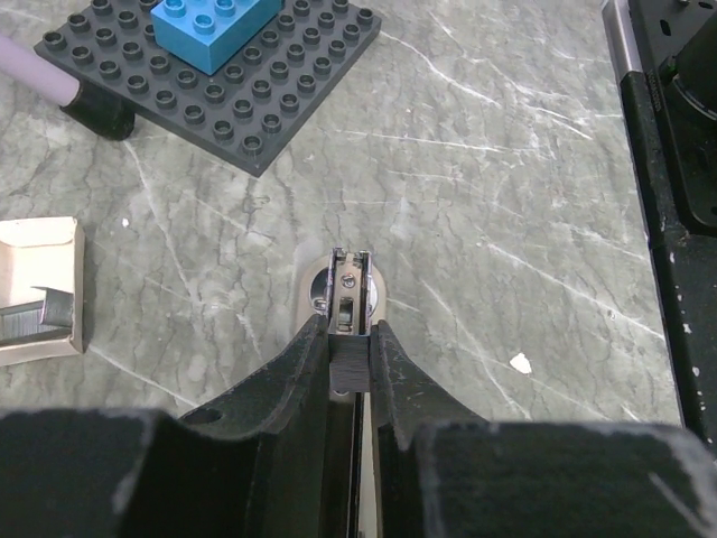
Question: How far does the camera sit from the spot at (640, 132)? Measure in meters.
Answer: About 0.281 meters.

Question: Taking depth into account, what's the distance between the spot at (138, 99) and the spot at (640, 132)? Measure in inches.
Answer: About 10.9 inches.

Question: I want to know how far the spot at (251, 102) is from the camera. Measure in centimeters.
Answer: About 23.3 centimeters.

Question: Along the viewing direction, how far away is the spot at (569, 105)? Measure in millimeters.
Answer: About 282 millimeters.

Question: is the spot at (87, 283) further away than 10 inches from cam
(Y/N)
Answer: N.

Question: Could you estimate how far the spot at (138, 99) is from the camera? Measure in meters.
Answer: About 0.231 meters.

